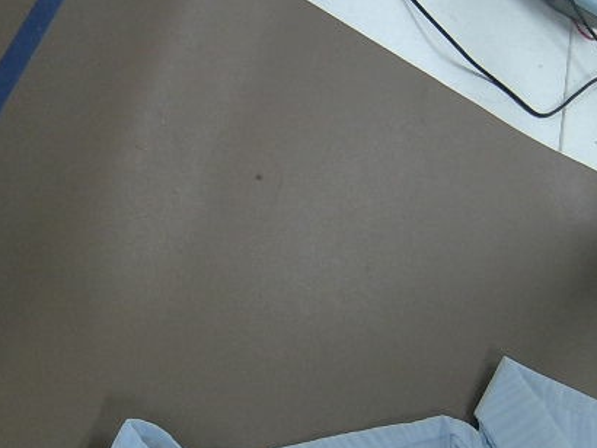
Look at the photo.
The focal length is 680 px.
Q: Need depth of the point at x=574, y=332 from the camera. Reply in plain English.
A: In this image, the depth of the point at x=574, y=332 is roughly 0.39 metres.
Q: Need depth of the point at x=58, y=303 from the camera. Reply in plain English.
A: In this image, the depth of the point at x=58, y=303 is roughly 0.26 metres.
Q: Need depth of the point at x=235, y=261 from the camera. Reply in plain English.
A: In this image, the depth of the point at x=235, y=261 is roughly 0.30 metres.
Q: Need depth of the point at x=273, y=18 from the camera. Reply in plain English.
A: In this image, the depth of the point at x=273, y=18 is roughly 0.36 metres.
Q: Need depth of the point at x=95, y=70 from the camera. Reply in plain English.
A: In this image, the depth of the point at x=95, y=70 is roughly 0.30 metres.
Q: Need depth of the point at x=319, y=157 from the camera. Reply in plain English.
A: In this image, the depth of the point at x=319, y=157 is roughly 0.34 metres.
